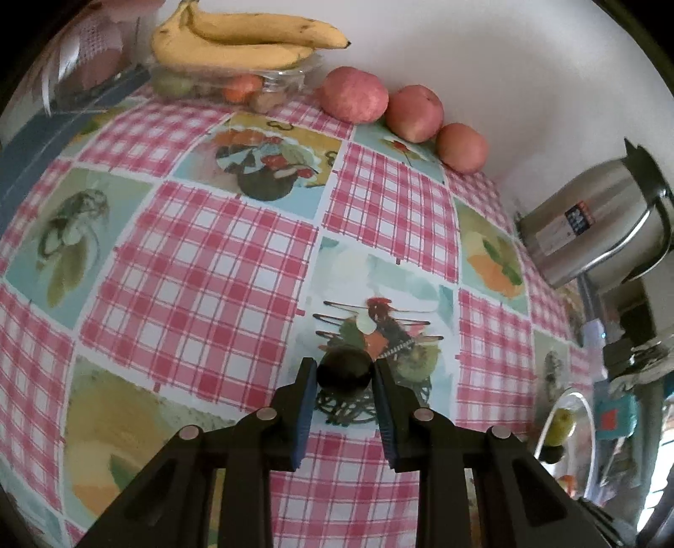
### Next: pixel 554,387 or pixel 150,211, which is closer to the camera?
pixel 150,211

### pixel 162,342 further from lens than pixel 242,459
Reply YES or NO.
YES

### I want to know how far pixel 504,200 is from pixel 242,459.
44.9cm

### How do pixel 504,200 and pixel 287,268 compare, which is closer to the camera?
pixel 287,268

### What's the spatial distance between pixel 231,111 and pixel 150,211?
14.5cm

